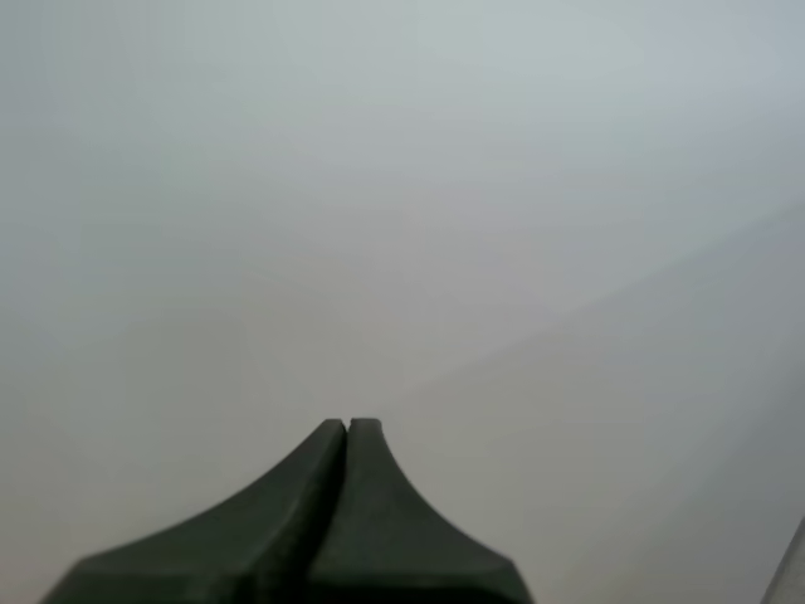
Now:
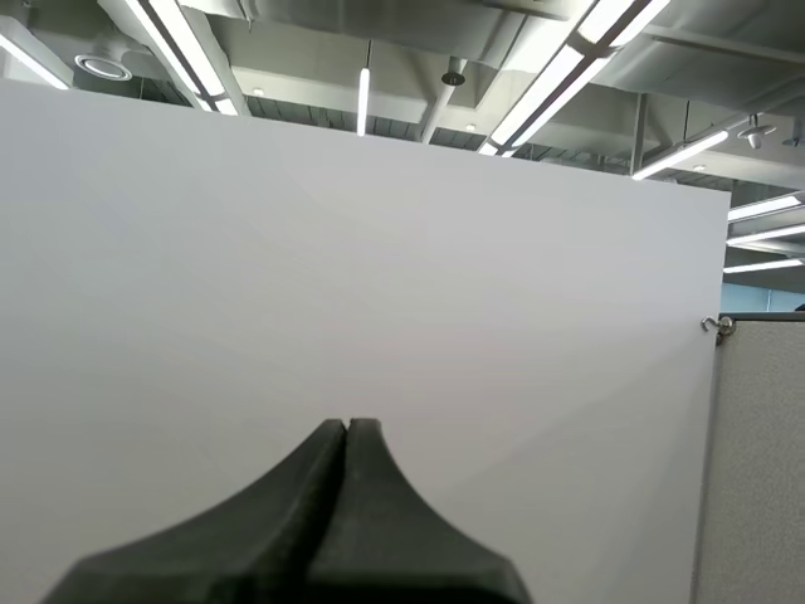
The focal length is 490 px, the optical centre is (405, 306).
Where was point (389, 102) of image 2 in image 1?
out of view
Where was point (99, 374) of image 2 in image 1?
[71, 148]
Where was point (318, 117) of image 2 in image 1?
out of view
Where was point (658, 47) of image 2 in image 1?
out of view
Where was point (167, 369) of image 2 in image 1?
[161, 143]
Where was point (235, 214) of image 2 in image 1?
out of view
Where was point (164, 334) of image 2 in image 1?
[148, 89]
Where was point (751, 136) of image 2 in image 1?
out of view
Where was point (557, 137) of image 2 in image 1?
out of view
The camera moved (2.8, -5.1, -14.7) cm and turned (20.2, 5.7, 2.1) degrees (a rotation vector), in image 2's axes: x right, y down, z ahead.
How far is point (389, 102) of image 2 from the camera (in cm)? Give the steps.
Same point in image 1: out of view, so can't triangulate
Estimated depth ~ 379.7 cm
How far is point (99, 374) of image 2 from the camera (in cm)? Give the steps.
Same point in image 1: (71, 148)
Lens distortion: small
With the camera's turn undone = (71, 148) rotated by (-20.2, -5.7, -2.1) degrees = (9, 335)
Shift in x = 9 - 99 = -90 px
Pixels from centre = 9 - 405 = -396 px
Depth = (focal length * move right - pixels from centre * move ahead) / shift = (490 * 2.8 - (-396) * (-14.7)) / (-90) = (1372 - 5821.2) / (-90) = -4449.2 / (-90) = 49.4 cm
